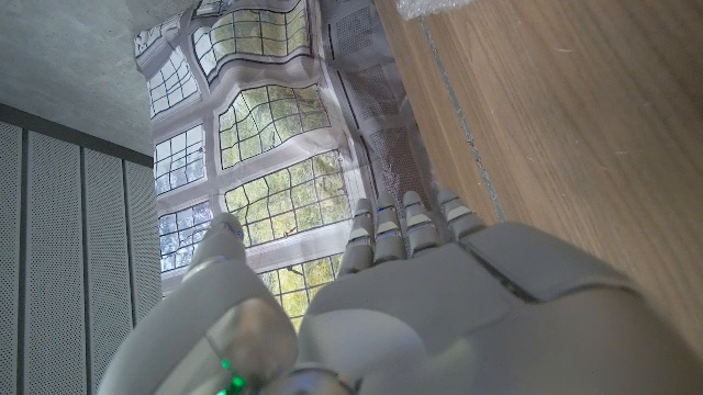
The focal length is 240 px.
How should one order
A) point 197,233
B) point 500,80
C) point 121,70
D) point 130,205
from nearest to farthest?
point 500,80
point 197,233
point 121,70
point 130,205

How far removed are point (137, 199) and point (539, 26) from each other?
180.5 cm

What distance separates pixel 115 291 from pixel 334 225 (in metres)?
1.309

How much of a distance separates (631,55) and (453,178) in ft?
1.148

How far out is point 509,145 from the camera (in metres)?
0.249

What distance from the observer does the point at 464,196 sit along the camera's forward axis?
1.412ft

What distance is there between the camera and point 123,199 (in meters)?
1.330

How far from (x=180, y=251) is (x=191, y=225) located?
0.244ft

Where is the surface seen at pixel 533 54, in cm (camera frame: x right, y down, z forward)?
(14.0, -10.3, 18.3)

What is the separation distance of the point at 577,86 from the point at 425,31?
292 mm

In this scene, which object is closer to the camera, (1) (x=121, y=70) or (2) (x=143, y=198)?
(1) (x=121, y=70)

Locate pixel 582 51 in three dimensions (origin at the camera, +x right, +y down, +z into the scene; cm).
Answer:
(14.0, -8.3, 14.4)

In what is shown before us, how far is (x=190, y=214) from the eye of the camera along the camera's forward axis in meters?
0.722

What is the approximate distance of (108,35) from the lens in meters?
0.885

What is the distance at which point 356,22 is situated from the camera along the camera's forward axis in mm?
724

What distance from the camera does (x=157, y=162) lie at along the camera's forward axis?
2.585 ft

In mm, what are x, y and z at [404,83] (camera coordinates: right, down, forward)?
(150, -283, 626)

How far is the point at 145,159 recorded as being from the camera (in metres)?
1.502

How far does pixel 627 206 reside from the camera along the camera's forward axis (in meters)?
0.146

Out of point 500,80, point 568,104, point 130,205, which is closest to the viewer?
point 568,104

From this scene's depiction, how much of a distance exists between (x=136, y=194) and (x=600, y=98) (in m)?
1.838

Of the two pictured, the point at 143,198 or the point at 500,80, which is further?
the point at 143,198

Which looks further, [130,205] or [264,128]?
[130,205]
